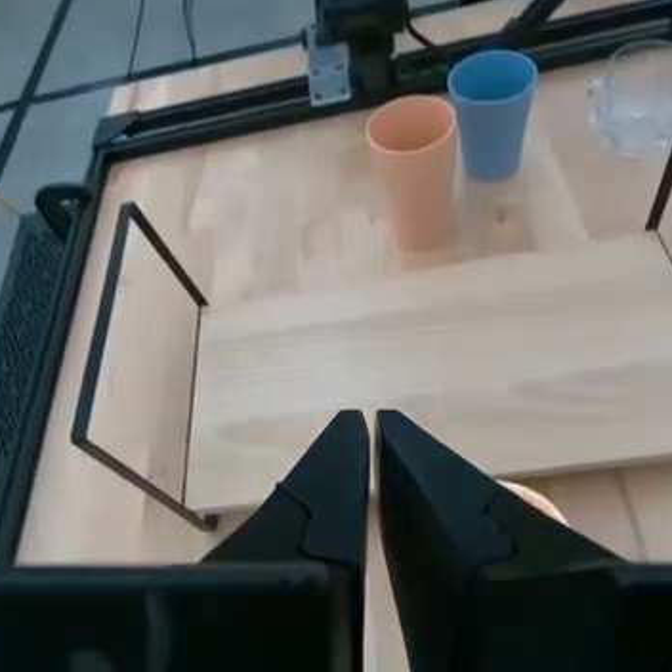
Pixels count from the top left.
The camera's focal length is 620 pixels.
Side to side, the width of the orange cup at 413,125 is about 6.8 centimetres.
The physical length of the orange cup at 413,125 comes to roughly 14.4 centimetres.
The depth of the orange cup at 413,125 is 57.7 centimetres.
